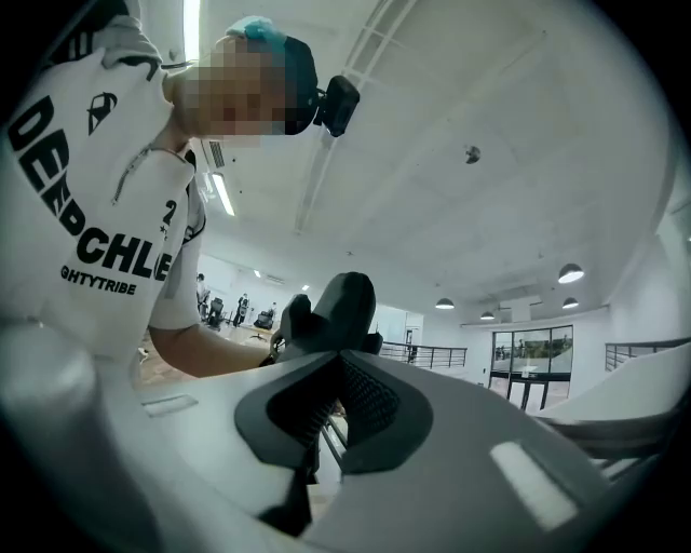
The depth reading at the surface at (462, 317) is 18.8 ft.
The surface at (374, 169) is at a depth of 7.5 ft.
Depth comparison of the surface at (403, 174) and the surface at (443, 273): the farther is the surface at (443, 273).
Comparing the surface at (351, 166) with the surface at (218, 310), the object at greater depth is the surface at (218, 310).
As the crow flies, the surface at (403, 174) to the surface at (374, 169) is 1.5 ft.
